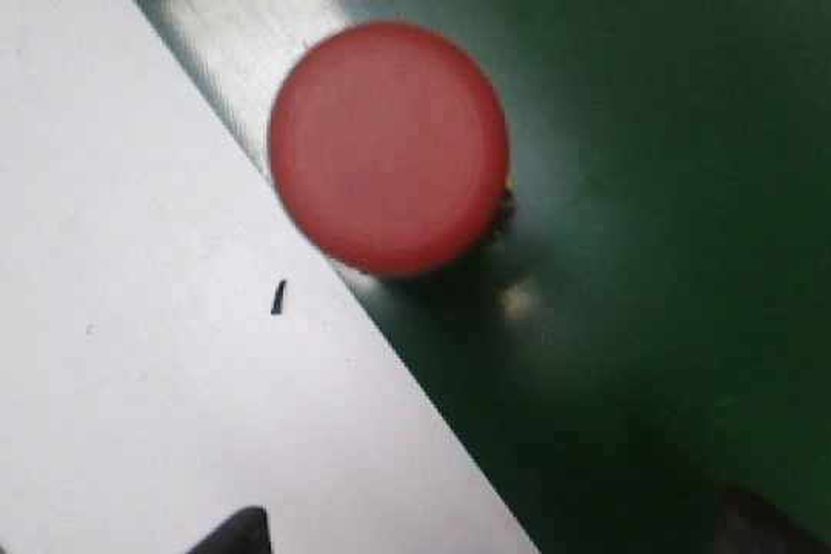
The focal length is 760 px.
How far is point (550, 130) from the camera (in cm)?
19.1
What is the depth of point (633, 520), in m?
0.201
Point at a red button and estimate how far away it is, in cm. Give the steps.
Position in the image: (391, 146)
Edge pixels: (334, 38), (445, 260)
Size in the image = √((445 − 334)² + (260 − 38)²) = 248 px
Real size ≈ 2.7 cm
Depth = focal length × real size ÷ size in the image = 760 × 2.7 ÷ 248 = 8.3 cm
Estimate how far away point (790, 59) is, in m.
0.190
